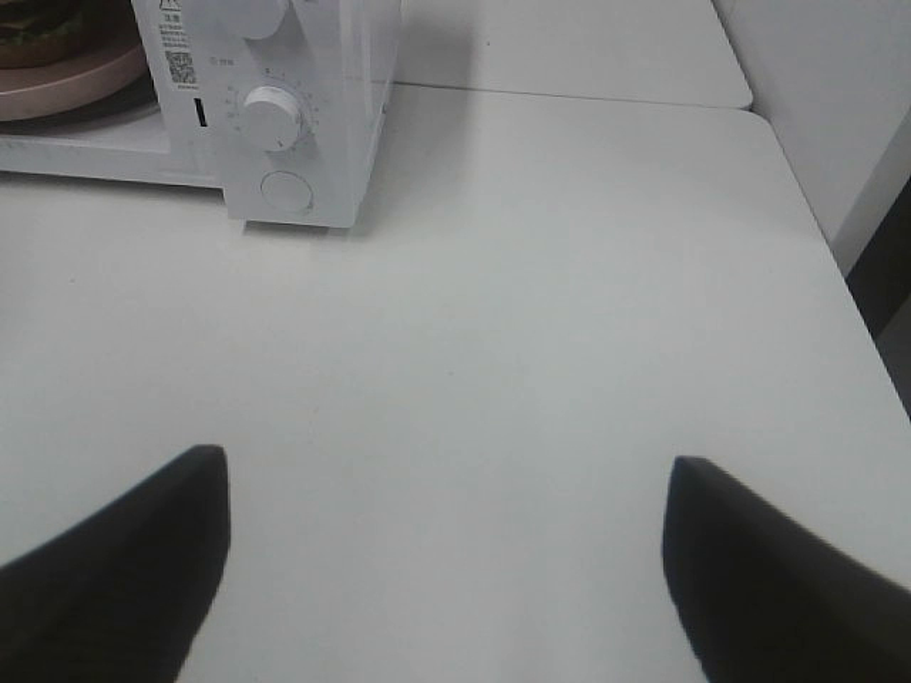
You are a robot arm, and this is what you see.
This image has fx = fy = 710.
**If things can only be pushed rightward in the camera's view, which of the burger or the button located at [286, 191] should be pushed to widen the gap between them? Return JSON.**
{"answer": "the button"}

**Which one, the knob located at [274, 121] or the burger, is not the leftmost of the two? Return JSON.**
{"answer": "the knob"}

**In pixel coordinates with the origin at the top-left and y increasing downward, which has the smaller y value: the button located at [286, 191] or the burger? Return JSON.**
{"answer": "the burger"}

**Pulling a blind down over this picture from the top, which disappears first: the button located at [286, 191] or the burger? Return JSON.**
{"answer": "the burger"}

